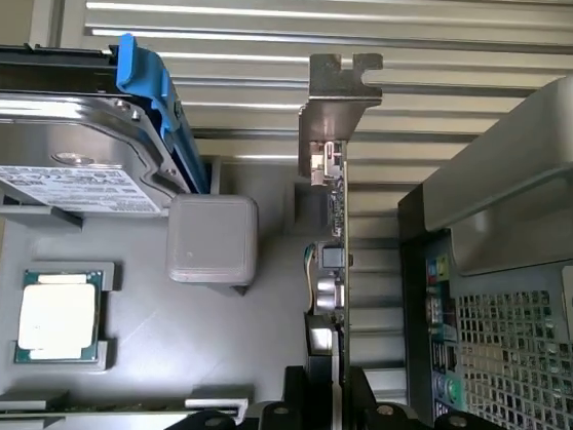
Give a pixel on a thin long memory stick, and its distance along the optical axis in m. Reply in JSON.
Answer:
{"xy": [110, 405], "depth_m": 0.241}

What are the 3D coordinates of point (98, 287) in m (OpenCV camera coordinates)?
(-0.115, 0.045, 0.246)

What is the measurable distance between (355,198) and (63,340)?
0.21 meters

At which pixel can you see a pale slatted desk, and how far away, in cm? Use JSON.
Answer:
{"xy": [377, 18], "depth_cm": 32.4}

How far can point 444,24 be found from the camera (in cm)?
32.7

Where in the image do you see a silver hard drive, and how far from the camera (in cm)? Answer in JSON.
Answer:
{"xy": [69, 132], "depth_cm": 14.2}

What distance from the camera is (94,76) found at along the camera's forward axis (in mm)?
129

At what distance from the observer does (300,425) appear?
0.318ft

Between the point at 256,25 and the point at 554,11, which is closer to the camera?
the point at 256,25

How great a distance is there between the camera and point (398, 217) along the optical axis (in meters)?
0.27

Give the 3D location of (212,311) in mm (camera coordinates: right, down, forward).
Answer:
(-48, 62, 258)

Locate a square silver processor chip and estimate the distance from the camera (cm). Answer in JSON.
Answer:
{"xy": [59, 318], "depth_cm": 23.7}

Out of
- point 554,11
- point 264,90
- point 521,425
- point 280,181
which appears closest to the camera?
point 521,425

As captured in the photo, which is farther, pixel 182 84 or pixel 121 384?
pixel 182 84

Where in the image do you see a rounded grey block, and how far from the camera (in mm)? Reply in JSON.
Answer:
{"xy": [209, 241], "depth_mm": 127}

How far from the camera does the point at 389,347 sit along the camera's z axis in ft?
0.86

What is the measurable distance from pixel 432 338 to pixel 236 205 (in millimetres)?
176

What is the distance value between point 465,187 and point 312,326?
0.10 m

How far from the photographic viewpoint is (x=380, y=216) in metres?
0.28

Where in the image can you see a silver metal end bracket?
(337, 112)

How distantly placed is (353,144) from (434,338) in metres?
0.14

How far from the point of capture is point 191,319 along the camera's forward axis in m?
0.26

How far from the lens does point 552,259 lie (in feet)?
0.46
